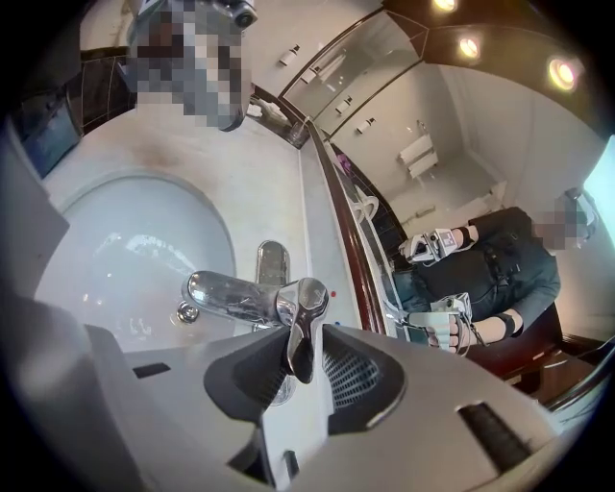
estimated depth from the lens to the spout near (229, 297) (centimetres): 11
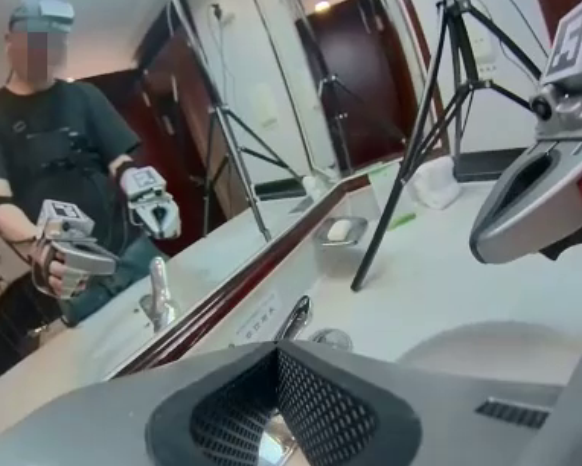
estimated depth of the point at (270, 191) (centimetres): 104
